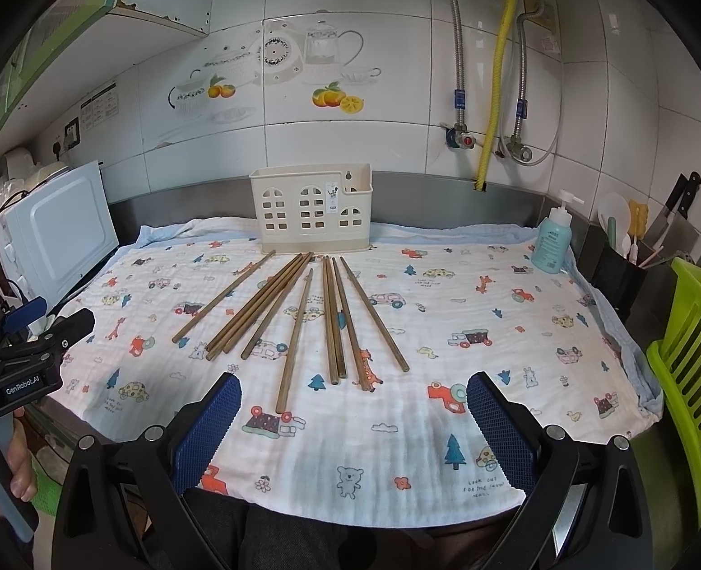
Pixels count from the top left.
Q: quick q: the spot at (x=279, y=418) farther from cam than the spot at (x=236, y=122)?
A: no
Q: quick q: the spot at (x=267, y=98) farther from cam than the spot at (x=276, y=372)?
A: yes
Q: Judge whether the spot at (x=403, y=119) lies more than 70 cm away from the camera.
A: no
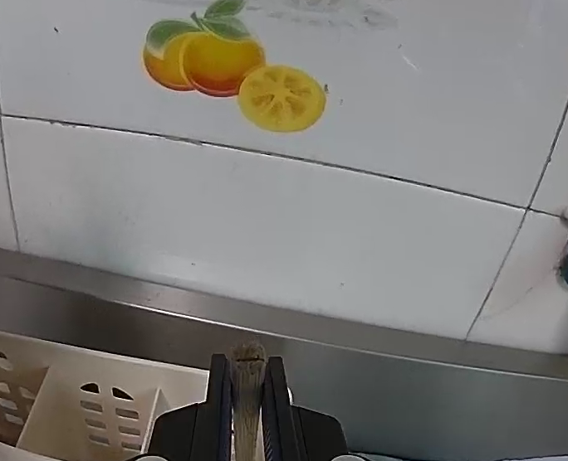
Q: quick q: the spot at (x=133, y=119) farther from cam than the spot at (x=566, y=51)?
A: yes
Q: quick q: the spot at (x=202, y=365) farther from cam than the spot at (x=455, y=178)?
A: yes
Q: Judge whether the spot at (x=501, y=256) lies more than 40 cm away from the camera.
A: no
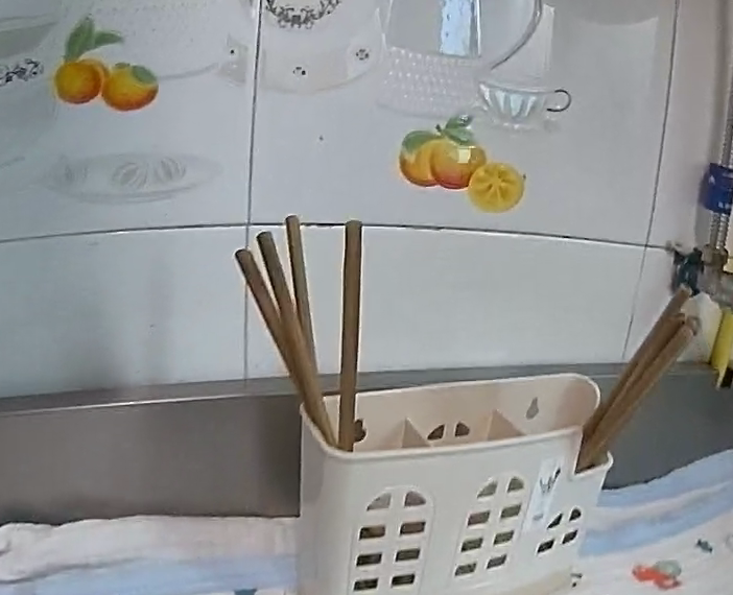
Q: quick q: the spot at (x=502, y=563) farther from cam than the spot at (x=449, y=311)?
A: no
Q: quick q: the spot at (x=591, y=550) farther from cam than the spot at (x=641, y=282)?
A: no
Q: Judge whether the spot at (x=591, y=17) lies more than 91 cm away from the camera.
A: no
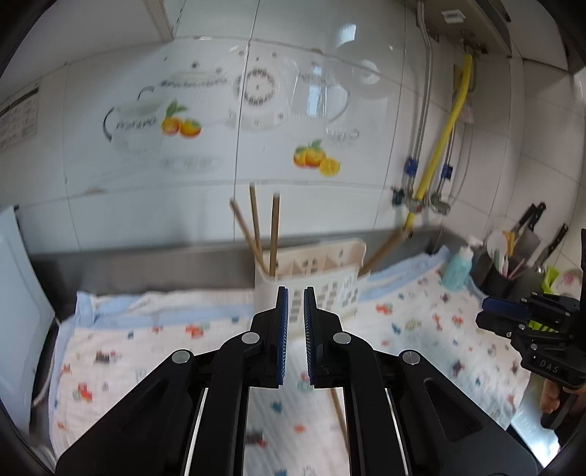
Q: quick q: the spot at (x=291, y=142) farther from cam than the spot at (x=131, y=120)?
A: yes
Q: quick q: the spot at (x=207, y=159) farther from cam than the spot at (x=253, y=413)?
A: yes
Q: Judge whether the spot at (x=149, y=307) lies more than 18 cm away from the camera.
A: yes
